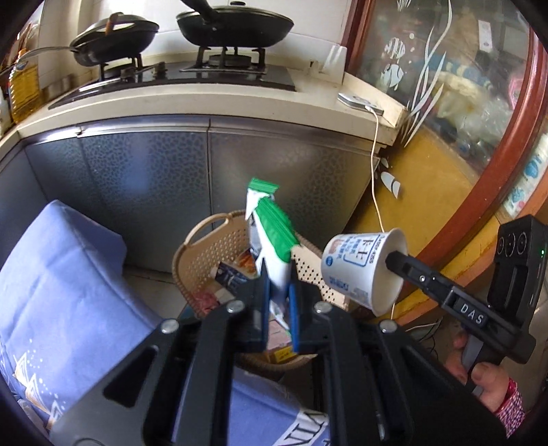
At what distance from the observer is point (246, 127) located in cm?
36.9

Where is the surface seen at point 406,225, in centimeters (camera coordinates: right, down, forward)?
(26.5, 1.8, 37.3)

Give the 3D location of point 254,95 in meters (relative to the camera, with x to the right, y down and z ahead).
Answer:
(-0.037, -0.201, 0.310)

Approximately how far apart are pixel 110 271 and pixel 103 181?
1.305 ft

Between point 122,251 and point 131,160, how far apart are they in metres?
0.226

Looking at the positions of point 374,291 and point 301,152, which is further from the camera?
point 301,152

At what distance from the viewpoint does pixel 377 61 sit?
433 mm

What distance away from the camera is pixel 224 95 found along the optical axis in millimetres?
304

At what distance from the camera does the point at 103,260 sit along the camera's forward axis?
0.666 feet

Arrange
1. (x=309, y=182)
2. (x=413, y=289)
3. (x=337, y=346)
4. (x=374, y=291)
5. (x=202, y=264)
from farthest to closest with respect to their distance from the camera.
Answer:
(x=309, y=182) → (x=202, y=264) → (x=413, y=289) → (x=374, y=291) → (x=337, y=346)

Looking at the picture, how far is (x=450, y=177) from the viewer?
258 millimetres

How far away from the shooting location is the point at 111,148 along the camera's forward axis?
0.365m

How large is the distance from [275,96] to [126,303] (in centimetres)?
37.0

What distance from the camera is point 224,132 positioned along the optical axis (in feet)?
1.220

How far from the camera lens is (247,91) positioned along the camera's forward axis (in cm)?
32.4

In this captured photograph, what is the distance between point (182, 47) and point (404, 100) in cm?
82.4

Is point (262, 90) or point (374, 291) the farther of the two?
point (262, 90)
